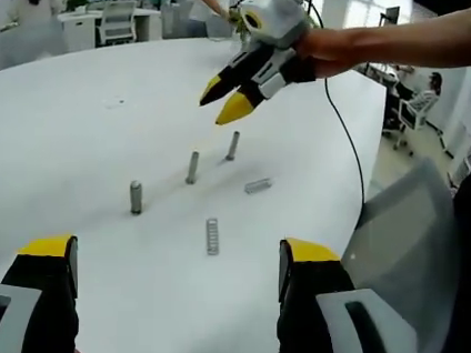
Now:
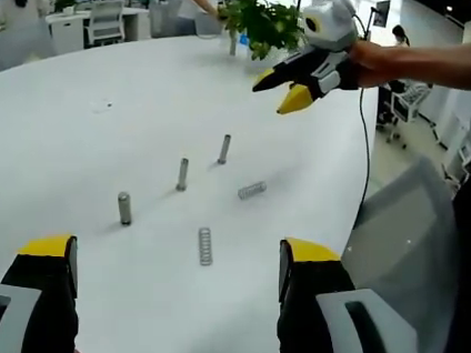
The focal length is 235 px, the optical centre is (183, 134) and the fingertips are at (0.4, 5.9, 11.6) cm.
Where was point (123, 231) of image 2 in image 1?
[133, 220]
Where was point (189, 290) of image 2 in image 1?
[194, 282]
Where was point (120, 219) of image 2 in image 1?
[131, 208]
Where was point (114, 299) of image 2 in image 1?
[122, 286]
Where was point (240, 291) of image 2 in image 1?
[244, 282]
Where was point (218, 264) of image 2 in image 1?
[224, 256]
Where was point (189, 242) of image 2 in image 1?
[197, 232]
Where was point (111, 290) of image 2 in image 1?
[119, 277]
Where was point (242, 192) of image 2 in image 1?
[249, 187]
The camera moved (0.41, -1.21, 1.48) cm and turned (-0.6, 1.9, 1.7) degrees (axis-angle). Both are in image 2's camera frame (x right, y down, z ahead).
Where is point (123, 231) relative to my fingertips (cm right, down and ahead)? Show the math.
In image 1: (133, 220)
Lens distortion: too large to triangulate
Estimated depth ≈ 28.8 cm
Right of the camera ≈ -7.9 cm
Down from the camera ≈ 13.0 cm
From the fingertips = (right, down, depth) - fingertips = (-7.9, 13.0, 28.8) - (0.4, 5.9, 11.6) = (-8.3, 7.1, 17.2) cm
Between the fingers? no
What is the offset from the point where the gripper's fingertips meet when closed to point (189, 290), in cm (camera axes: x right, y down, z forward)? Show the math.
In image 1: (194, 282)
Lens distortion: too large to triangulate
Estimated depth ≈ 22.8 cm
Right of the camera ≈ 0.7 cm
Down from the camera ≈ 18.0 cm
From the fingertips = (right, down, depth) - fingertips = (0.7, 18.0, 22.8) - (0.4, 5.9, 11.6) = (0.3, 12.1, 11.2) cm
Between the fingers? no
